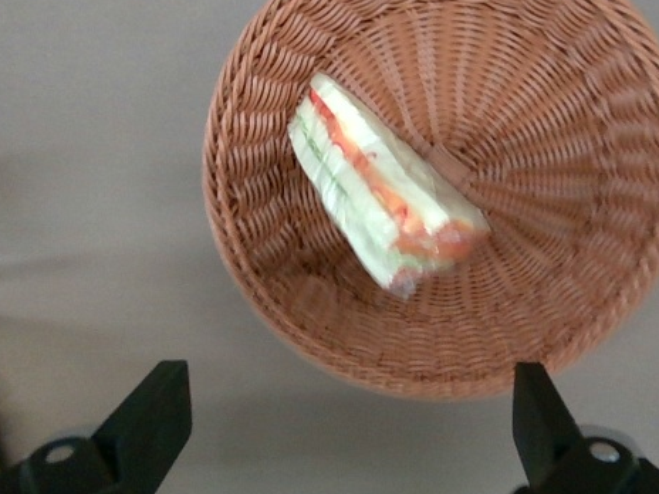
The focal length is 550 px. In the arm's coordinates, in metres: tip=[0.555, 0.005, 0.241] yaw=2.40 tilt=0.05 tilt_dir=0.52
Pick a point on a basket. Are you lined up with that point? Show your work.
Basket: at (577, 30)
Where the gripper would land: (374, 251)
Offset right in the picture ≈ 0.121 m
Offset up in the picture ≈ 0.109 m
Picture right, in the arm's axes = (cos(yaw), sin(yaw)) = (cos(2.40), sin(2.40)) = (-0.737, 0.675)
Picture up, in the arm's axes = (-sin(yaw), cos(yaw)) = (-0.675, -0.737)
Move = offset right × picture right + offset up × picture up = 0.121 × (-0.737, 0.675) + 0.109 × (-0.675, -0.737) = (-0.163, 0.001) m
New position = tip + move = (0.555, 0.005) + (-0.163, 0.001) = (0.392, 0.006) m
Distance to move = √((-0.163)² + 0.001²) = 0.163 m
Lined up (within 0.02 m)? 0.163 ≥ 0.02, so no
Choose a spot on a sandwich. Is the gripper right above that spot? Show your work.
Sandwich: at (381, 188)
Where the gripper would land: (374, 251)
Offset right in the picture ≈ 0.003 m
Offset up in the picture ≈ 0.027 m
Picture right, in the arm's axes = (cos(yaw), sin(yaw)) = (cos(2.40), sin(2.40)) = (-0.737, 0.675)
Picture up, in the arm's axes = (-sin(yaw), cos(yaw)) = (-0.675, -0.737)
Move = offset right × picture right + offset up × picture up = 0.003 × (-0.737, 0.675) + 0.027 × (-0.675, -0.737) = (-0.020, -0.018) m
New position = tip + move = (0.555, 0.005) + (-0.020, -0.018) = (0.535, -0.013) m
Distance to move = √((-0.020)² + (-0.018)²) = 0.027 m
Lined up (within 0.02 m)? 0.027 ≥ 0.02, so no
